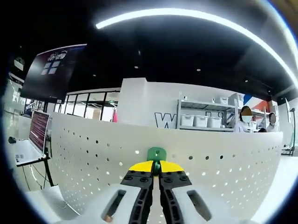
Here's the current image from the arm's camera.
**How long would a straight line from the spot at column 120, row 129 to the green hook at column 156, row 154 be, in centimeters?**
6.5 cm

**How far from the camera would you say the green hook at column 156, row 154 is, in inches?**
4.8 in

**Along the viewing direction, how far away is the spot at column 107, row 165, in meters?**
0.136 m

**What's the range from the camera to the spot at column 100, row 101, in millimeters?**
3636 mm

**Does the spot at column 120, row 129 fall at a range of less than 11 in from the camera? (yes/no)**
Yes

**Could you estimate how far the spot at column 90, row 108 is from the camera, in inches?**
143.3 in

